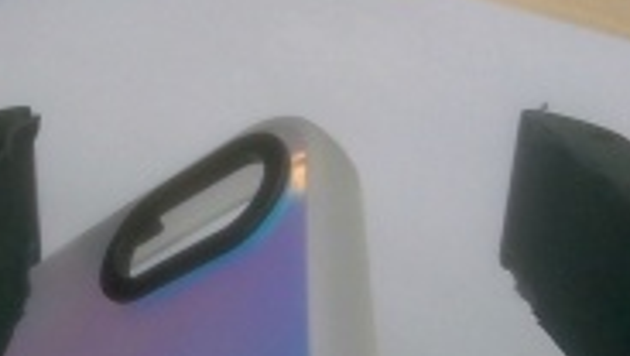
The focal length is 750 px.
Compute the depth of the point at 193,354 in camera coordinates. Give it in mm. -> Estimated at 83 millimetres.
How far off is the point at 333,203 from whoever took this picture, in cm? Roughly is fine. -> Roughly 9 centimetres.
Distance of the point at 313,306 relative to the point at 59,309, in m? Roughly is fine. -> I'd say 0.05 metres.
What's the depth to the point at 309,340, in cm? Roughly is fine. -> Approximately 7 centimetres.
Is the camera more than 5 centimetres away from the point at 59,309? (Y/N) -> Y
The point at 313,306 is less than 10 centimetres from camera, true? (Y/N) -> Y
